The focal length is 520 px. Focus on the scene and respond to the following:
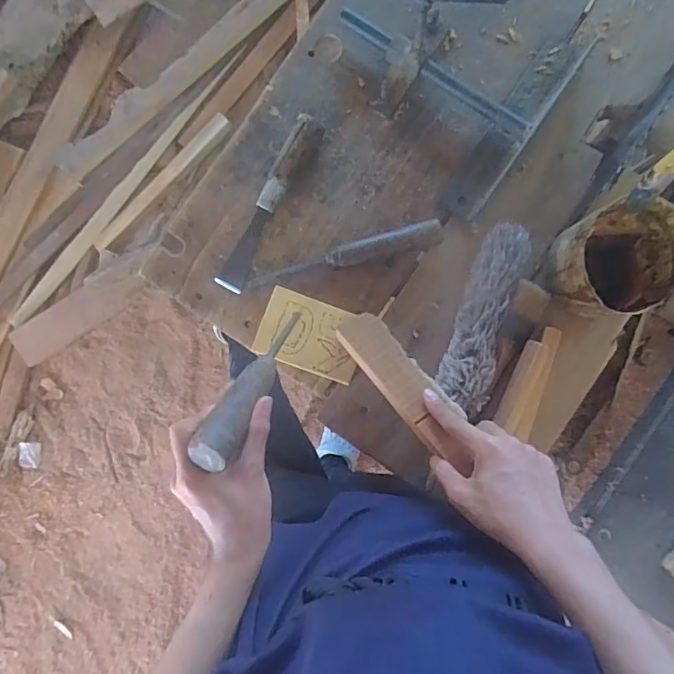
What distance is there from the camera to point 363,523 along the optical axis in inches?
19.98

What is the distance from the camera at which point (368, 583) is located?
0.401 meters

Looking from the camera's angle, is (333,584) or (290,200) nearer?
(333,584)

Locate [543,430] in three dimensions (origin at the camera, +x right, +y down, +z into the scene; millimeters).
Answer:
(253, 115, 633)

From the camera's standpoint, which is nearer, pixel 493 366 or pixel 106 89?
pixel 493 366

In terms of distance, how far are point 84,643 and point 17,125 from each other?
1.496 meters

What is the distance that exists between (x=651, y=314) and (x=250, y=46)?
1246 mm

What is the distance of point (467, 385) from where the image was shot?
59.1 cm

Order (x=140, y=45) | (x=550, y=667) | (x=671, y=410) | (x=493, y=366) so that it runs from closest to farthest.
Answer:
1. (x=550, y=667)
2. (x=493, y=366)
3. (x=671, y=410)
4. (x=140, y=45)

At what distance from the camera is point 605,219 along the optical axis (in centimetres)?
55.4

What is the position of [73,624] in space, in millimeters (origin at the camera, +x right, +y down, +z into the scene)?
(-759, 830, 1492)

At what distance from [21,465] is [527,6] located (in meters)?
1.639

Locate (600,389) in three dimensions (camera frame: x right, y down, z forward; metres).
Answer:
(0.376, 0.075, 0.737)

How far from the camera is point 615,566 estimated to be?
26.67 inches

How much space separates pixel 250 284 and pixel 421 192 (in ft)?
0.797

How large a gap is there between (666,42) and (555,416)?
0.484 metres

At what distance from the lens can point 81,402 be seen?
149.1cm

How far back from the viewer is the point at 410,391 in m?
0.549

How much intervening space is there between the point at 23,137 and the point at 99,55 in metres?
0.330

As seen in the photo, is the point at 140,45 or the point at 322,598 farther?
the point at 140,45

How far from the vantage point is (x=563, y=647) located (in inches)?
14.90

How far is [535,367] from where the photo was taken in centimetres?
60.4

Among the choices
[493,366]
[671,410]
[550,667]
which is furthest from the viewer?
[671,410]
